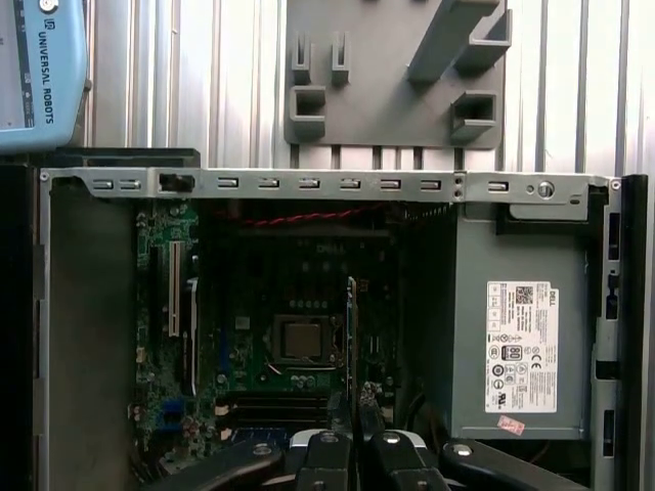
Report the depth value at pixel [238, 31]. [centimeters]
Approx. 38.5 centimeters
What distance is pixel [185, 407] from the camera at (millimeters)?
Approx. 376 millimeters
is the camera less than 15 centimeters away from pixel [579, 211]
No
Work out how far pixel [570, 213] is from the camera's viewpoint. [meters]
Approx. 0.223 meters
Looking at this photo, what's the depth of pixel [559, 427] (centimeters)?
Approx. 23.6 centimeters
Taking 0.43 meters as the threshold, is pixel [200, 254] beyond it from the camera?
No
